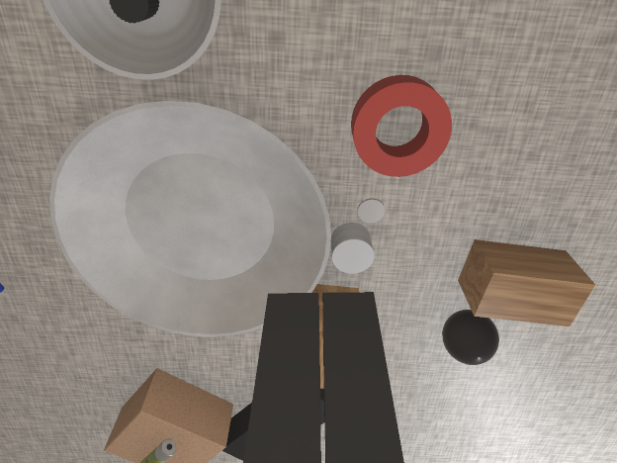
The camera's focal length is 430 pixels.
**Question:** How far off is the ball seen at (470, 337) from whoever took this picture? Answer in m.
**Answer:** 0.33 metres.

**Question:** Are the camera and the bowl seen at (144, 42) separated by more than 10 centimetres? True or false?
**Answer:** True.

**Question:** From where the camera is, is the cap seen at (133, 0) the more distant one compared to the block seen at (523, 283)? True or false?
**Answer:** False.

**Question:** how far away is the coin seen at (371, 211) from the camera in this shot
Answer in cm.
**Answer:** 31 centimetres.

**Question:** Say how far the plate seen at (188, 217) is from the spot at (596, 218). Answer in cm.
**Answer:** 29 centimetres.

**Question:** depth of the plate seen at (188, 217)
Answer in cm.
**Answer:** 31 centimetres.

